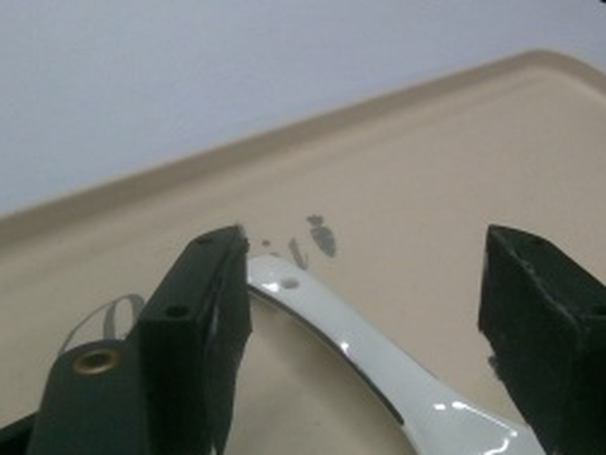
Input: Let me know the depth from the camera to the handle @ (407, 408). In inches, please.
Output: Roughly 5.4 in.
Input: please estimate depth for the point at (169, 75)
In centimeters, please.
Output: 23.9 cm, roughly.
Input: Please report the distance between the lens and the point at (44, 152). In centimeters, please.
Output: Approximately 18.8 cm.
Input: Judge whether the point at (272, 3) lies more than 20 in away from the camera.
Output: nope
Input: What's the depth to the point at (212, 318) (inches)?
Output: I'd say 3.1 in.
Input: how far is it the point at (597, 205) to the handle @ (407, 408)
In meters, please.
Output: ~0.161 m
